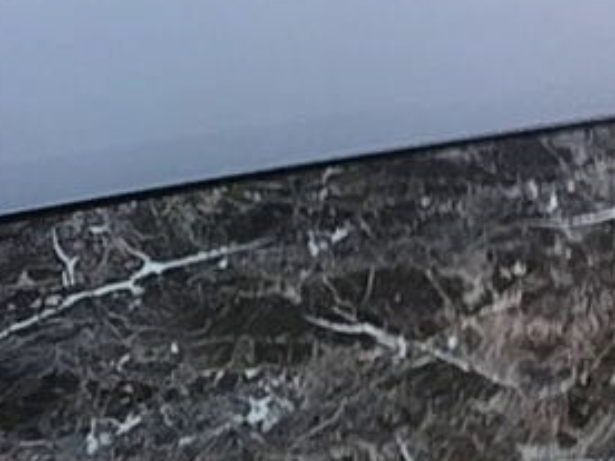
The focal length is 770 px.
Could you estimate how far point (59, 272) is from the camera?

59.7 cm.

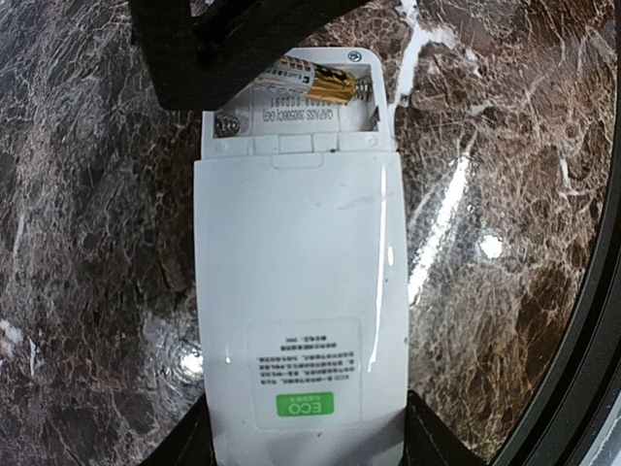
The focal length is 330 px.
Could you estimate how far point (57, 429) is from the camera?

9.5 cm.

